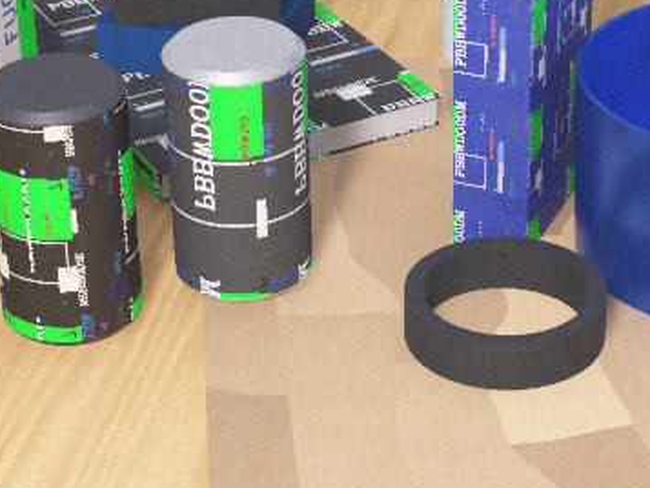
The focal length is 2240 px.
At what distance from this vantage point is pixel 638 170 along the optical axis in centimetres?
100.5

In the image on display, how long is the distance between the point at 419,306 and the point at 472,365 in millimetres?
39

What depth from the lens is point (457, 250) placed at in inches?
41.24

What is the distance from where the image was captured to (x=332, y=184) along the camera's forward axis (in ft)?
3.78

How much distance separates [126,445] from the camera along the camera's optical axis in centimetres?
96.9

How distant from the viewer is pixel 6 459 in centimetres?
96.2

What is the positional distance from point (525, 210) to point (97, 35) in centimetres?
28.5

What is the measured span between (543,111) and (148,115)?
0.23m

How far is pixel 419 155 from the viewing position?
1175 mm

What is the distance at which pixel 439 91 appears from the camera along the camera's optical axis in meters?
1.24

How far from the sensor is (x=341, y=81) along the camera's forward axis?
1213 mm

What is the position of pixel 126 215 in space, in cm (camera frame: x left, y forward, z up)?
(9.0, 101.7, 1.3)

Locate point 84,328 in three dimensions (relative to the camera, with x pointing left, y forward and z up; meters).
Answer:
(0.110, 1.027, -0.039)
